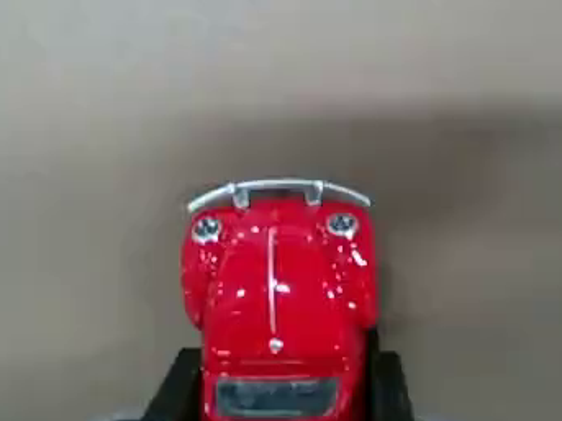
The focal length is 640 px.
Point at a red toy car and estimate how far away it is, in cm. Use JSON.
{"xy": [277, 258], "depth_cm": 13.1}
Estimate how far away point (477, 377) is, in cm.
17.2
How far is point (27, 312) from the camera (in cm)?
17.5
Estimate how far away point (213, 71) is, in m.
0.161
